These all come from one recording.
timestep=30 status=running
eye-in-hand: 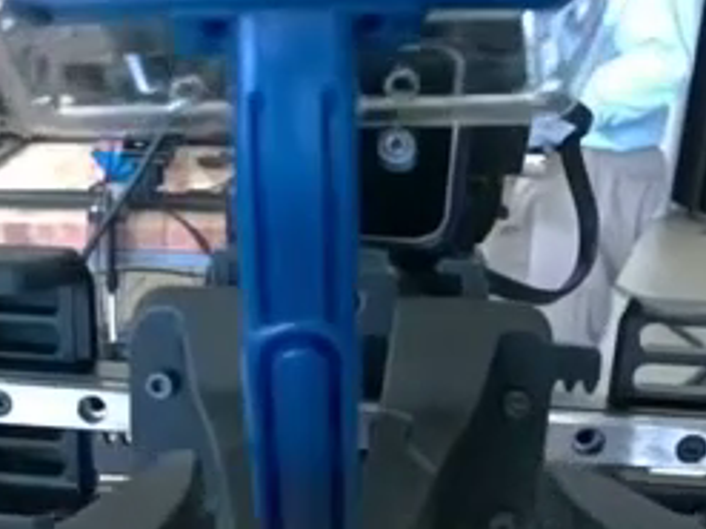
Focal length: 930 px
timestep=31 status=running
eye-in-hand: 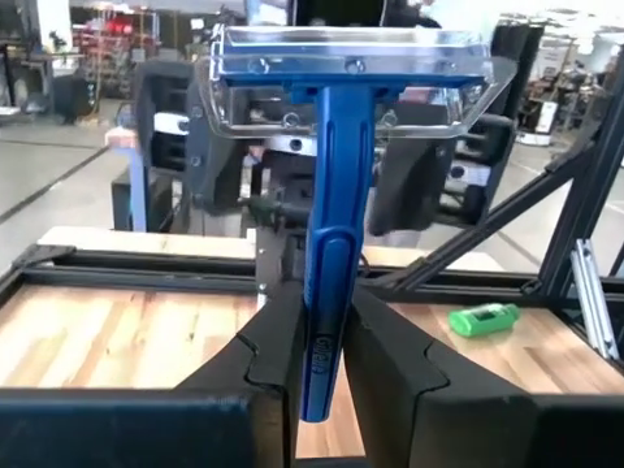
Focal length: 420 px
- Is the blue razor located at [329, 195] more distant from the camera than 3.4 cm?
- yes
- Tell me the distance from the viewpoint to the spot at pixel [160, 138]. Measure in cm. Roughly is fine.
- 21 cm
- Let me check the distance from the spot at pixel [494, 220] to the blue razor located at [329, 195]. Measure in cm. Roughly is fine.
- 54 cm
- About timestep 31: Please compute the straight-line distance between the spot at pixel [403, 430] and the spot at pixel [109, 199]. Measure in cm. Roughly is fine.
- 355 cm
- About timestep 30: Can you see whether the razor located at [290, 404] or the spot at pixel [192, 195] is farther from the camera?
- the spot at pixel [192, 195]
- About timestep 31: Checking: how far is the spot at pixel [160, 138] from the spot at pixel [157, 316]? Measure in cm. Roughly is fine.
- 34 cm
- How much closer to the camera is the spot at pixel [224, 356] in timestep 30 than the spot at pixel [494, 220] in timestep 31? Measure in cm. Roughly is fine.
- 40 cm
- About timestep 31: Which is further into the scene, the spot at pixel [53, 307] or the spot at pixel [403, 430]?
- the spot at pixel [53, 307]
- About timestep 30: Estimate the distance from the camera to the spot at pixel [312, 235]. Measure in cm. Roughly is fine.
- 8 cm
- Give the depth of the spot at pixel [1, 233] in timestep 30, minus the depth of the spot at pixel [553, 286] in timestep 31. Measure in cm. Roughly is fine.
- 94 cm
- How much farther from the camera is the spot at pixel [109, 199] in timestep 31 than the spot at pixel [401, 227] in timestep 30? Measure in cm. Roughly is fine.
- 301 cm
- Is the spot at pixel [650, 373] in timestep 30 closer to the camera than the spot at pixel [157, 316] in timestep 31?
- yes
